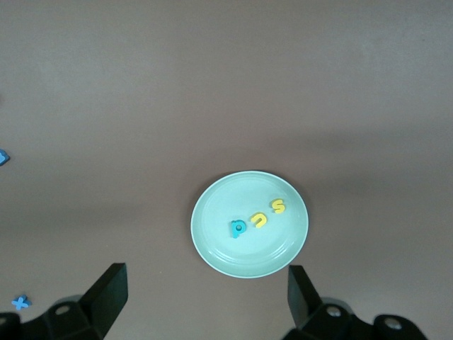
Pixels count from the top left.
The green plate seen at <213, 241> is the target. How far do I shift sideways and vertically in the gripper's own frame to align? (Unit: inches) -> Left: 0.5in, down: 4.0in
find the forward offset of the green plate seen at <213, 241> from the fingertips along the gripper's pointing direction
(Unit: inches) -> Around 12.2in
